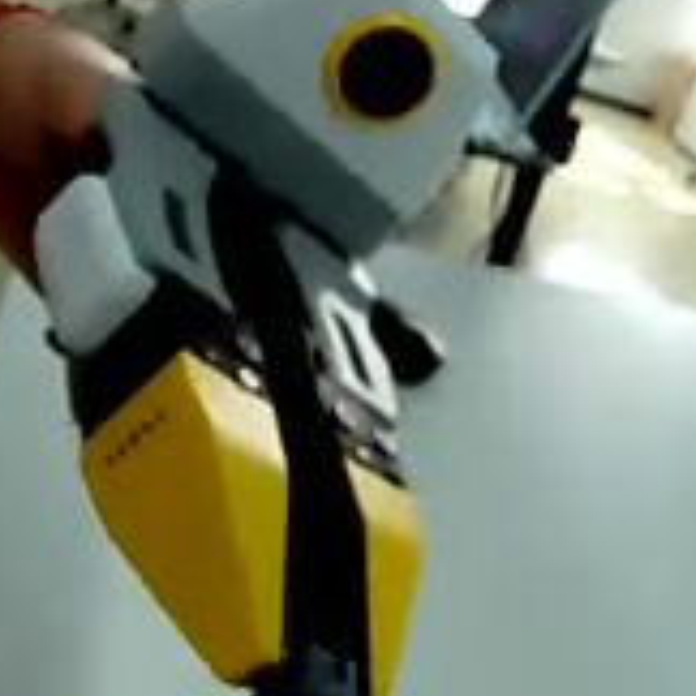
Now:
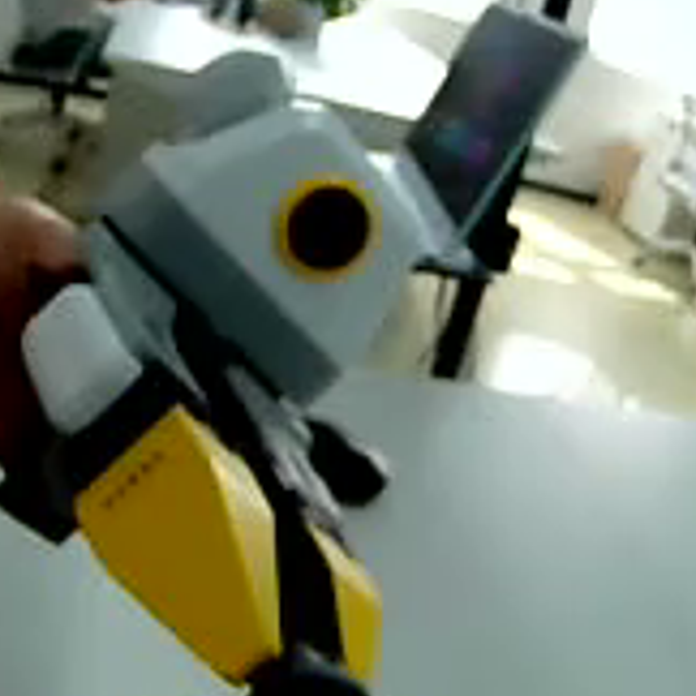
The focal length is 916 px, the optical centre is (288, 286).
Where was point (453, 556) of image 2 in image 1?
[507, 449]
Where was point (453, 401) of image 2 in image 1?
[508, 290]
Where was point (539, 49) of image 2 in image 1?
out of view
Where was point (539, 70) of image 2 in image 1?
out of view
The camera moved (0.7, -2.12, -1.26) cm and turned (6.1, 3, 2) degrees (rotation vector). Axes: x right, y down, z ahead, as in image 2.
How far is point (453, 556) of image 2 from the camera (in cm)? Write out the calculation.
Same point in image 1: (507, 449)
Lens distortion: too large to triangulate
Depth by eye ≈ 61.4 cm
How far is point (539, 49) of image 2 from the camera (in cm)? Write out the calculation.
Same point in image 1: out of view, so can't triangulate
Depth by eye ≈ 89.8 cm
